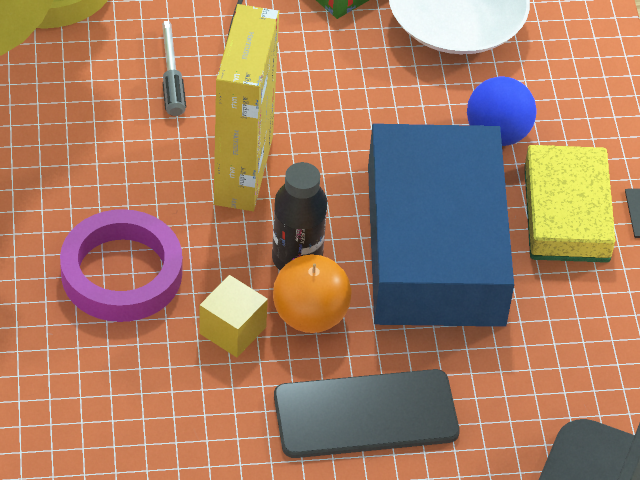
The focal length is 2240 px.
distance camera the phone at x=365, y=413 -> I'd say 1.89 meters.
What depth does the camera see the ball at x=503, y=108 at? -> The depth is 2.05 meters.
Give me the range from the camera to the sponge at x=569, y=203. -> 2.02 meters from the camera.
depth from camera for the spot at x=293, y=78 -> Approximately 2.14 meters.
